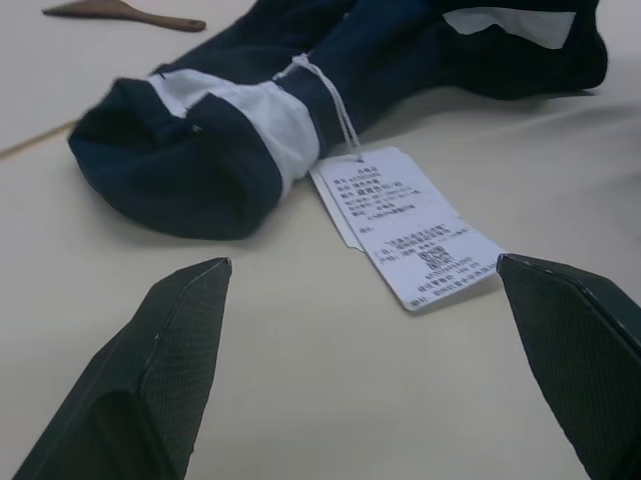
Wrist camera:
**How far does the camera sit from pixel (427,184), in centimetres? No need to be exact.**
Somewhere near 23 cm.

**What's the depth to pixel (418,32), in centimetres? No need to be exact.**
Close to 25 cm.

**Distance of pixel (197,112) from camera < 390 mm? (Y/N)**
Y

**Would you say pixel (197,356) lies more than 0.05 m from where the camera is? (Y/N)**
Y

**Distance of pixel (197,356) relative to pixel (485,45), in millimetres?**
Around 287 mm, point to point.

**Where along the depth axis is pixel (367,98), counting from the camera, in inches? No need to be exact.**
It's roughly 10 in from the lens.

